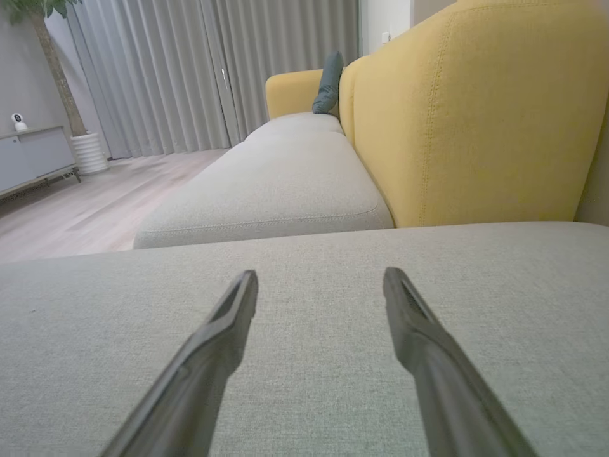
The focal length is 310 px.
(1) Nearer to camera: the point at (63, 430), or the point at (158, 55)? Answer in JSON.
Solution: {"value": "point at (63, 430)"}
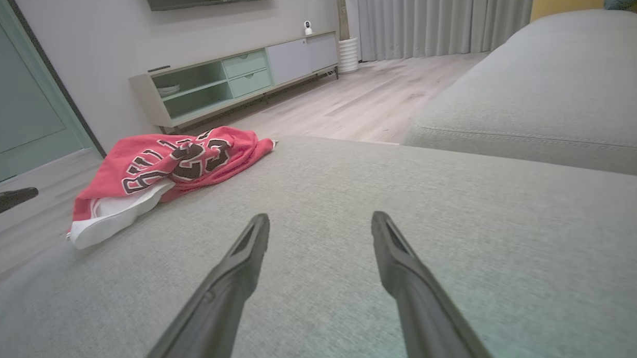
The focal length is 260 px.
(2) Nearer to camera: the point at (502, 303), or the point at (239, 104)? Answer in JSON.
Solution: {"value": "point at (502, 303)"}
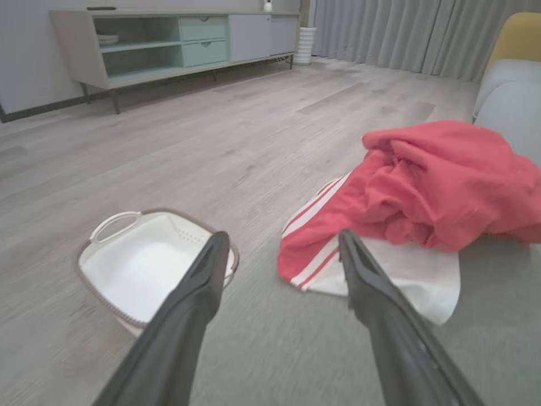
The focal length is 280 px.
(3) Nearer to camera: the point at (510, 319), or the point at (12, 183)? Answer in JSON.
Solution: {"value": "point at (510, 319)"}
